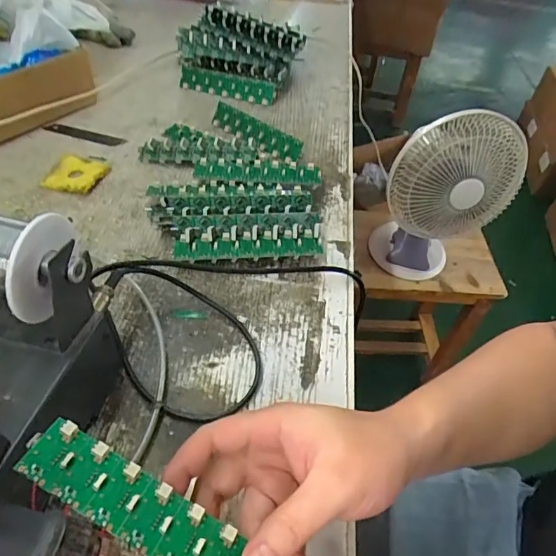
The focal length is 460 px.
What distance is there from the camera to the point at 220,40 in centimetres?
61.3

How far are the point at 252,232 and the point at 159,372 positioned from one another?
156 mm

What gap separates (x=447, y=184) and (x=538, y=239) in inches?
35.99

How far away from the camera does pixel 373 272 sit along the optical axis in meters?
0.854

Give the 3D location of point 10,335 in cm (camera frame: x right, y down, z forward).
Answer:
(-16.6, 3.6, 28.3)

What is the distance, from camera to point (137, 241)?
439mm

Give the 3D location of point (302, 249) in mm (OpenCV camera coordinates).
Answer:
(23, -27, 429)

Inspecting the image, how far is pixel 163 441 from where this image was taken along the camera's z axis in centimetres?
31.9

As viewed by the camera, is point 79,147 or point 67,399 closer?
point 67,399

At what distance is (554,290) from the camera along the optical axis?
1344 millimetres

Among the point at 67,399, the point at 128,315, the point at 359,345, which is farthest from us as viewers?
the point at 359,345

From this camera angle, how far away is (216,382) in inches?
13.78

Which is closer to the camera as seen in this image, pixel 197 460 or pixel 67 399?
pixel 197 460

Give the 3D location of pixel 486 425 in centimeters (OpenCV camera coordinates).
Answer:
(15.2, 10.7, 33.2)

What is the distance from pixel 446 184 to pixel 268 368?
1.500ft

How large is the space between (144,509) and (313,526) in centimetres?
8.5

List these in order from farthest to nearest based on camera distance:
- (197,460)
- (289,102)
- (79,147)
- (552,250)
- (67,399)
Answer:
(552,250) → (289,102) → (79,147) → (67,399) → (197,460)

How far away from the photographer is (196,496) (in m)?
0.258

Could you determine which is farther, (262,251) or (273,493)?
(262,251)

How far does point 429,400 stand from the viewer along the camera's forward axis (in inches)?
12.16

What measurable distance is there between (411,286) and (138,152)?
54.6 cm

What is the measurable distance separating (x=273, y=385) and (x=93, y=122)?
0.414m

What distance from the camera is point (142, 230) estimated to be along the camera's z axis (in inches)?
17.64
